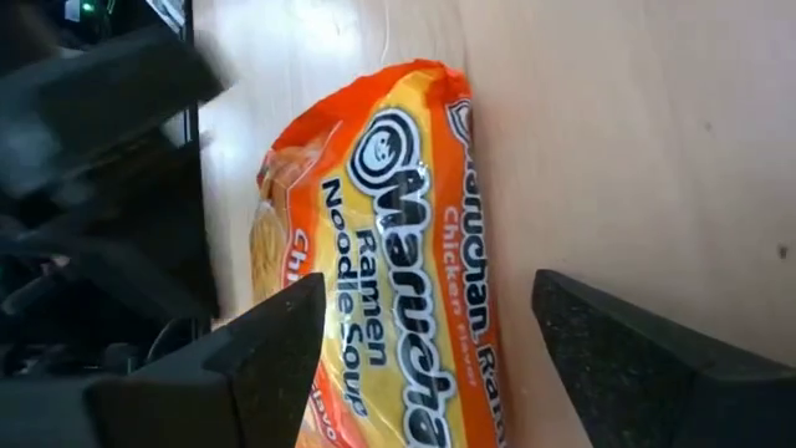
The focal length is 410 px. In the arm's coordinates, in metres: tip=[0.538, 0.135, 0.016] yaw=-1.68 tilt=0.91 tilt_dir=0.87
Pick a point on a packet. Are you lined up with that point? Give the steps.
Packet: at (372, 260)
Going straight down, the gripper lands at: (438, 293)
Gap right in the picture: about -0.009 m
Gap up in the picture: about 0.009 m
Picture right, in the arm's axes = (cos(yaw), sin(yaw)) = (cos(-1.68), sin(-1.68)) = (-0.109, -0.994)
Picture up, in the arm's axes = (-sin(yaw), cos(yaw)) = (0.994, -0.109)
Move = gap right * picture right + gap up * picture up = -0.009 * (-0.109, -0.994) + 0.009 * (0.994, -0.109) = (0.010, 0.008) m
New position = tip + move = (0.538, 0.135) + (0.010, 0.008) = (0.548, 0.143) m
Length of the move = sqrt(0.010^2 + 0.008^2) = 0.013 m
Lined up (within 0.02 m)? 0.013 < 0.02, so yes
